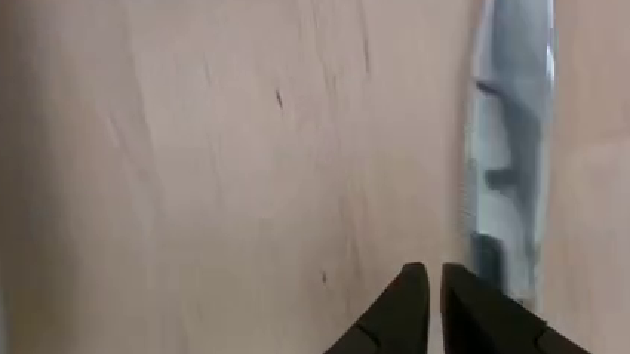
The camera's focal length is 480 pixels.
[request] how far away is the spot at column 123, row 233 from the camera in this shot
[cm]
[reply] Close to 12.3 centimetres.
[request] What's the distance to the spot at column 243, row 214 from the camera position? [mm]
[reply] Roughly 120 millimetres.
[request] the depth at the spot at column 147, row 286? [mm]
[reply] The spot at column 147, row 286 sits about 121 millimetres away.
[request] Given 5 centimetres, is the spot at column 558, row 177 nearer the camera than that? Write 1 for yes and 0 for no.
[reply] 0
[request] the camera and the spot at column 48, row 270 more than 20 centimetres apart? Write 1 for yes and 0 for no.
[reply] 0
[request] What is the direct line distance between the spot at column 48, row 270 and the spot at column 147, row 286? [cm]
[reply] Best guess: 2.5 centimetres.
